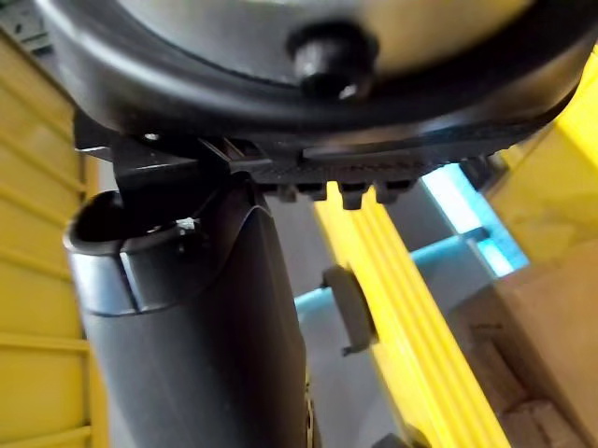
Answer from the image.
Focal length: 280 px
Q1. What depth does the camera see pixel column 249, row 382 at?
[1] 153 mm [2] 60 mm [3] 96 mm [4] 244 mm
A1. [2] 60 mm

Q2. What depth does the camera see pixel column 233, row 287 at?
[1] 18 mm [2] 32 mm [3] 56 mm [4] 10 mm
A2. [3] 56 mm

Q3. What depth does the camera see pixel column 375, row 177 at?
[1] 55 mm [2] 172 mm [3] 118 mm [4] 80 mm
A3. [4] 80 mm

Q4. What depth does the camera see pixel column 260, row 198 at?
[1] 45 mm [2] 70 mm
A4. [2] 70 mm

Q5. What depth does the camera see pixel column 193, row 316 at?
[1] 106 mm [2] 223 mm [3] 50 mm
A5. [3] 50 mm

Q6. What depth does the camera see pixel column 480, row 141 at?
[1] 129 mm [2] 269 mm [3] 62 mm
A6. [3] 62 mm

Q7. Can you estimate how far pixel column 375, row 177 is from pixel column 78, row 52?
[1] 38 mm [2] 21 mm [3] 70 mm
A7. [3] 70 mm

